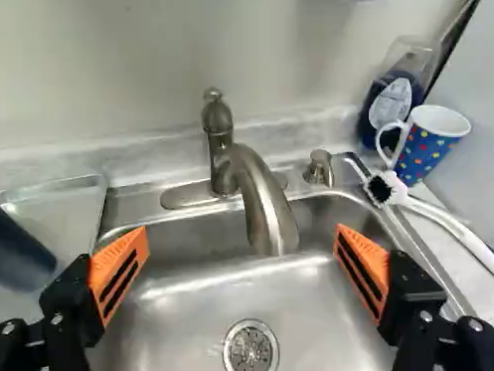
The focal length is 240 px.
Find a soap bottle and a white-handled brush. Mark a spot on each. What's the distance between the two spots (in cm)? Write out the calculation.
Soap bottle: at (399, 89), depth ≈ 41.8 cm
White-handled brush: at (385, 190), depth ≈ 42.8 cm
Difference across the image ≈ 18.1 cm
Depth difference = 42.8 - 41.8 = 1.0 cm
Total distance = √(difference across the image² + depth difference²) = √(18.1² + 1.0²) = 18.1 cm
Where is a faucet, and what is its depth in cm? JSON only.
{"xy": [267, 215], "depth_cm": 22.5}
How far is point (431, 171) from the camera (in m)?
0.473
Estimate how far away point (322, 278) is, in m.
0.568
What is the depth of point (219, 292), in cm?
54.7
